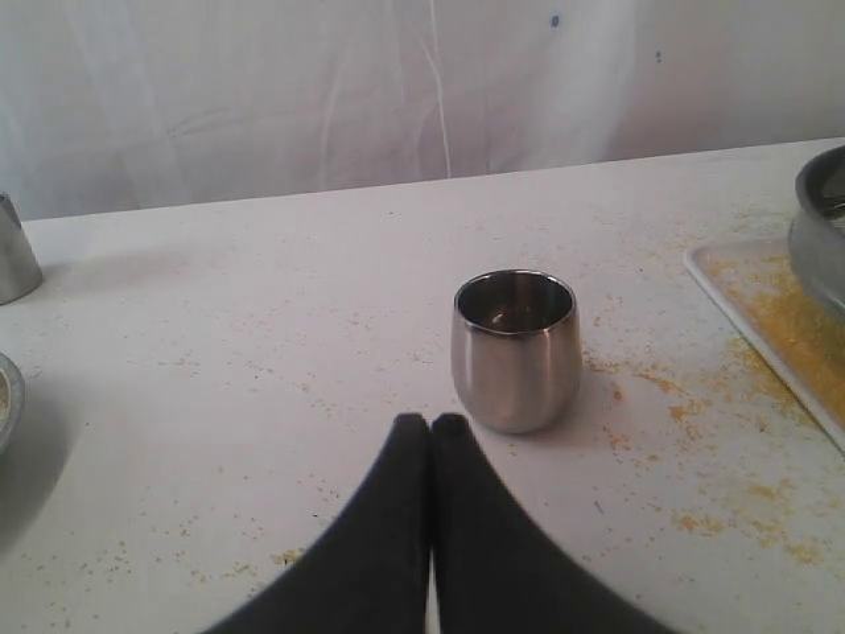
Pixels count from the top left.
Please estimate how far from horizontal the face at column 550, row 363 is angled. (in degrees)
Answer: 85
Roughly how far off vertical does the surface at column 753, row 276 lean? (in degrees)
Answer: 89
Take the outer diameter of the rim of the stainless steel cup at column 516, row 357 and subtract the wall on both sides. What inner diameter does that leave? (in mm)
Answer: 60
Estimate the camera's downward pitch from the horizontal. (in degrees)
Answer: 32
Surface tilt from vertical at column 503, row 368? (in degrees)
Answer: 1
